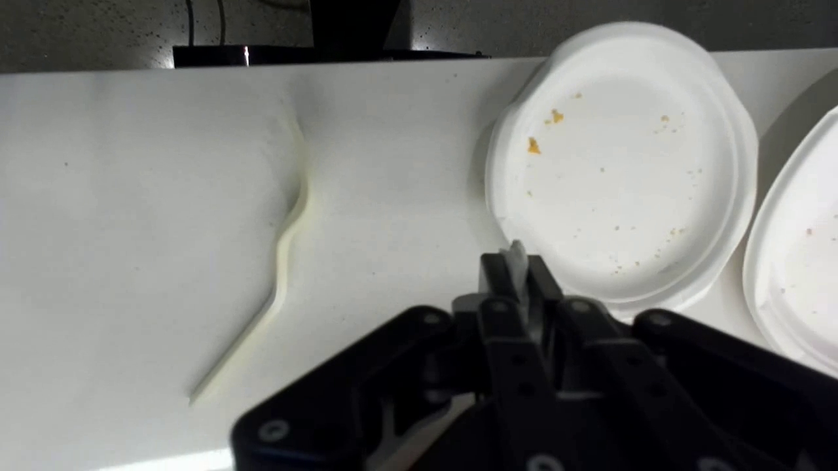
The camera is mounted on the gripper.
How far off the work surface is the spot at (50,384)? 0.0 centimeters.
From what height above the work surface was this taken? 23.1 centimeters.
